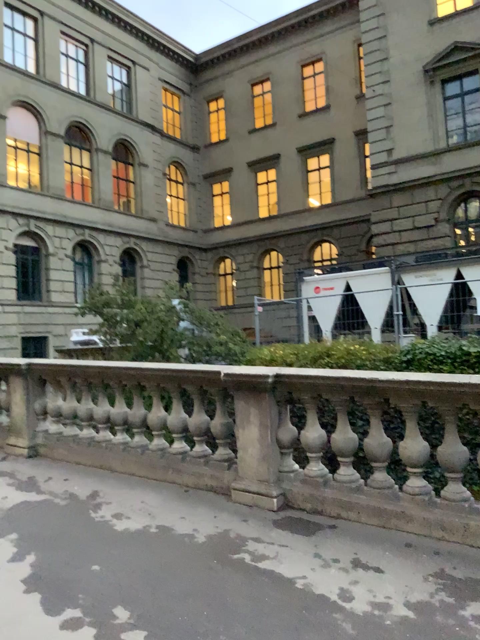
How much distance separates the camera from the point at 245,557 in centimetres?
329

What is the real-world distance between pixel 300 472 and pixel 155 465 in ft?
5.01

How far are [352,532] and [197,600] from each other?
1.25 meters

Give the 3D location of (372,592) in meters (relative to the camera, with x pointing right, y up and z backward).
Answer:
(0.71, -1.49, -2.85)

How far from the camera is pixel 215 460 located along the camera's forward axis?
187 inches

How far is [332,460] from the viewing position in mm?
4004

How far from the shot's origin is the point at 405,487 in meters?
3.64

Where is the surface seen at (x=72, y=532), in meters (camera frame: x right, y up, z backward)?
(-1.17, -1.55, -3.76)

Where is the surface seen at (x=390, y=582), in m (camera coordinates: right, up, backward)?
(0.83, -1.49, -2.94)

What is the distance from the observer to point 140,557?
3.34 metres

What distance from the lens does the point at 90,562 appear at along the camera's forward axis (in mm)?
3301

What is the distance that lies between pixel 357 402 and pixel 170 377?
178cm

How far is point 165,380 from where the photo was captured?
16.0 ft

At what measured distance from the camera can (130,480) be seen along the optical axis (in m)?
4.93

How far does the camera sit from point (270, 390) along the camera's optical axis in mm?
4211

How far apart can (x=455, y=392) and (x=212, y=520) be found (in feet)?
6.34

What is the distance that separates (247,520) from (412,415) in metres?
1.40
